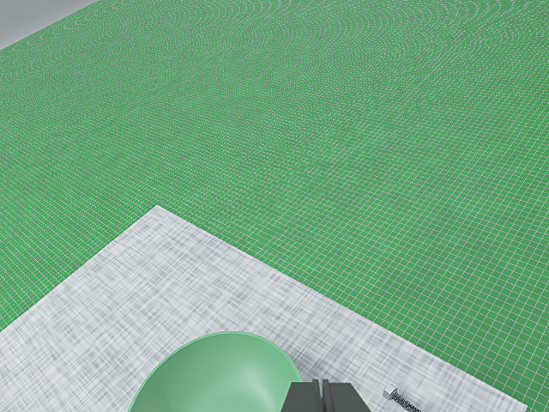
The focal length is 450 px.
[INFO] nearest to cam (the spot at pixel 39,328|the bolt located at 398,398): The bolt located at 398,398
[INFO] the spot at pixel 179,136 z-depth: 83 in
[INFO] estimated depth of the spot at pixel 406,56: 84 in
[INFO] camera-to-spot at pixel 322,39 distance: 99 in
